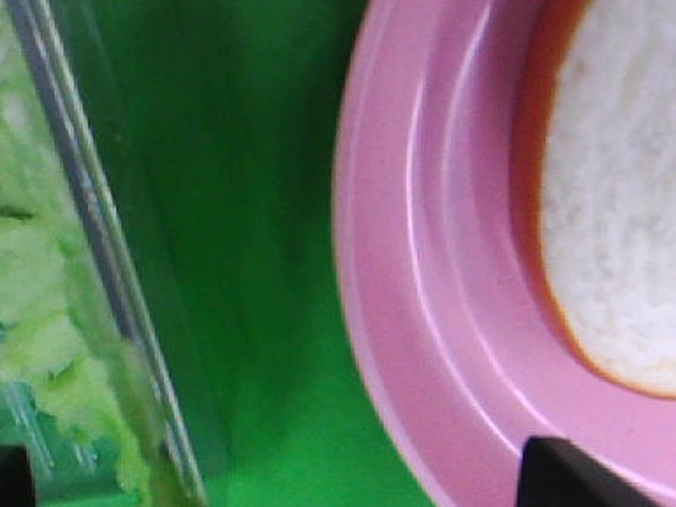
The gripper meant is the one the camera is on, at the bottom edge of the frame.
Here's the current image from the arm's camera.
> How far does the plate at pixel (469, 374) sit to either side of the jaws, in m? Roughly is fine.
Right: 0.04 m.
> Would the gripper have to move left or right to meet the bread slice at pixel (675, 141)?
Right.
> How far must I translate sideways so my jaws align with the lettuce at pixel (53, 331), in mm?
Left: 46 mm.
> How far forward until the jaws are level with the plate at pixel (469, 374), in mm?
56 mm.
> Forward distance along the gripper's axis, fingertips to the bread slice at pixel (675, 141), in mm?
41 mm.
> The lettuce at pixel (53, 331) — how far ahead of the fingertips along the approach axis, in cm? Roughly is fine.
7 cm.
